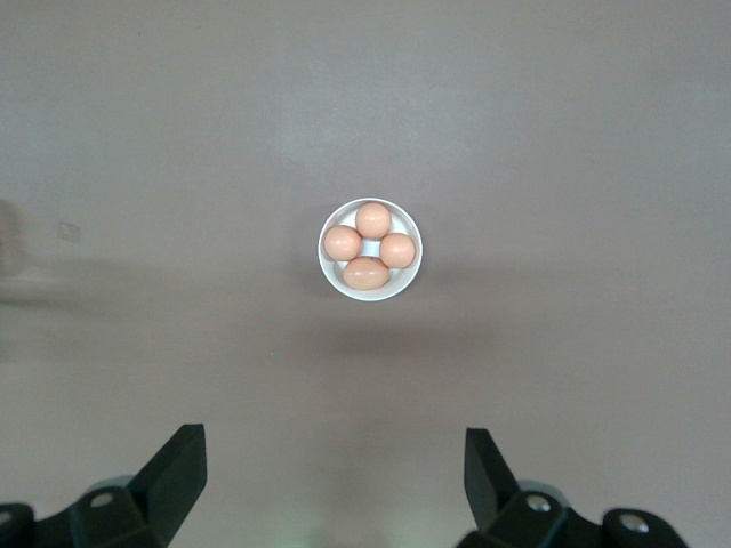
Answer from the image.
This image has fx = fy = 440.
**Question:** In physical terms, which is narrower: the egg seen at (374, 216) or the white bowl seen at (402, 223)?
**Answer:** the egg

**Question:** Considering the location of the egg seen at (374, 216), what displacement along the camera's left/right, up/down and forward/back would the white bowl seen at (402, 223) need to reach it? (in millimetres)
**Answer:** left 34 millimetres; up 4 millimetres; back 29 millimetres

